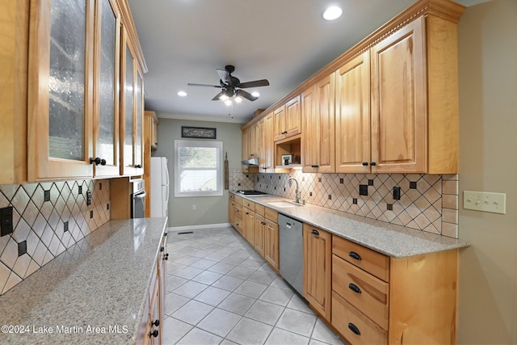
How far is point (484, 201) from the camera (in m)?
1.379
